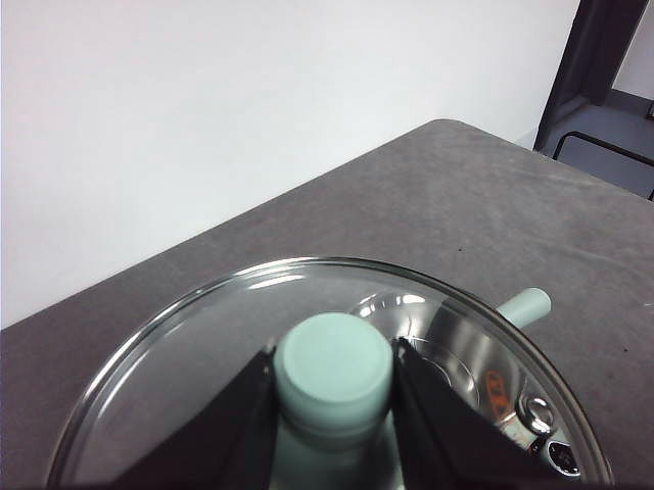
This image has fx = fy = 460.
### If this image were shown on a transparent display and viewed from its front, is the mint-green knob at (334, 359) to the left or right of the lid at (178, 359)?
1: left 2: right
2

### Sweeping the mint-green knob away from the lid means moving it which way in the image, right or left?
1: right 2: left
1

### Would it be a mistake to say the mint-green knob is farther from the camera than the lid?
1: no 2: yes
2

